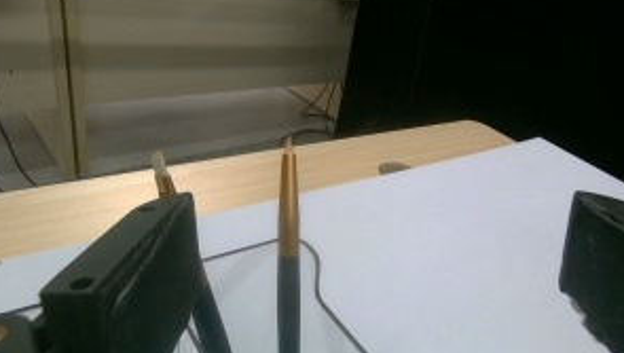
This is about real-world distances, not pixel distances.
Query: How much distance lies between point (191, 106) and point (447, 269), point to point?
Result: 1.68 metres.
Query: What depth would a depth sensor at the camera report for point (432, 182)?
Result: 0.44 metres.
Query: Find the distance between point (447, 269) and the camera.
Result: 0.33 metres.
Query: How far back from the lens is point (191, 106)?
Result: 1.87 metres.
